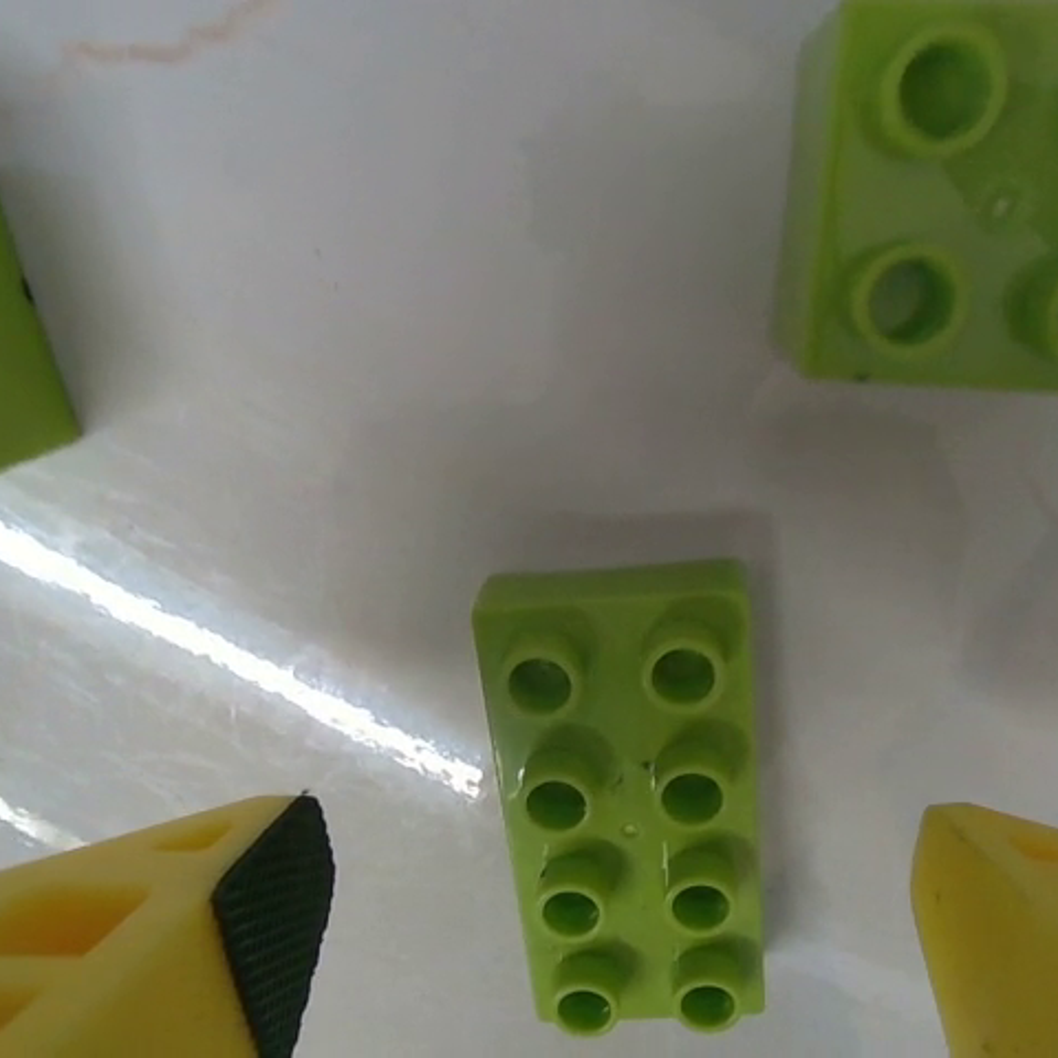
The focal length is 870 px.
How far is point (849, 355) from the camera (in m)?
0.08
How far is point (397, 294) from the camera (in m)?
0.10
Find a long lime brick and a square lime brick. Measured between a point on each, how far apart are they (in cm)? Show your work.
Long lime brick: at (622, 792), depth ≈ 10.7 cm
Square lime brick: at (1001, 199), depth ≈ 7.3 cm
Gap across the image ≈ 6.9 cm
Depth gap = 10.7 - 7.3 = 3.4 cm
Straight-line distance = √(gap across the image² + depth gap²) = √(6.9² + 3.4²) = 7.7 cm
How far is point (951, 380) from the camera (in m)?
0.08
